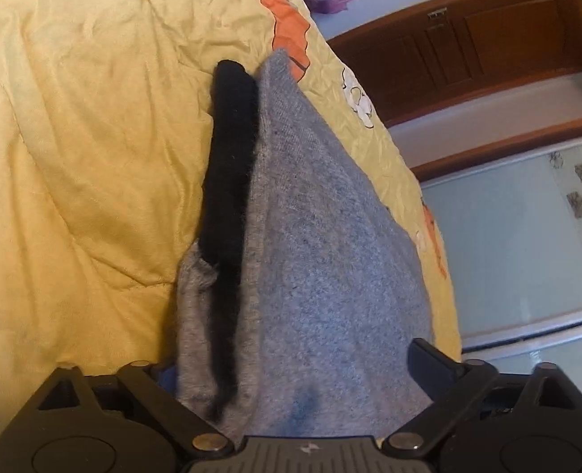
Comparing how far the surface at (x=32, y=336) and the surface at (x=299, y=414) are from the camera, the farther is the surface at (x=299, y=414).
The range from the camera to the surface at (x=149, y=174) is 139 millimeters.
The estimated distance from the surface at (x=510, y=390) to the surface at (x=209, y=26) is 261 millimeters.
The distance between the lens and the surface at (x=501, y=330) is 953 millimeters.
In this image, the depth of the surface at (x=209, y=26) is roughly 200 millimeters.
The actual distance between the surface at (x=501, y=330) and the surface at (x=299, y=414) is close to 1103 millimeters.
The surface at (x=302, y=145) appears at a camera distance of 228 millimeters.
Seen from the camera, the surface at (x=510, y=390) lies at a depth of 73 millimeters.
